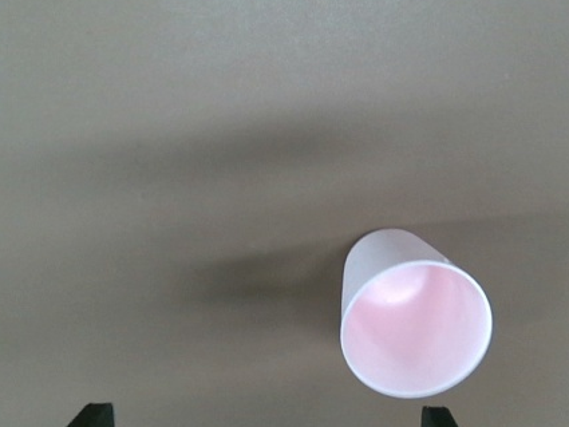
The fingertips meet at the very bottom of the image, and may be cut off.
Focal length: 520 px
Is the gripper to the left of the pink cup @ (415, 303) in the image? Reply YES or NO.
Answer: YES.
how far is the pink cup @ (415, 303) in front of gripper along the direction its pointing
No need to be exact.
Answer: About 16 cm along the axis.
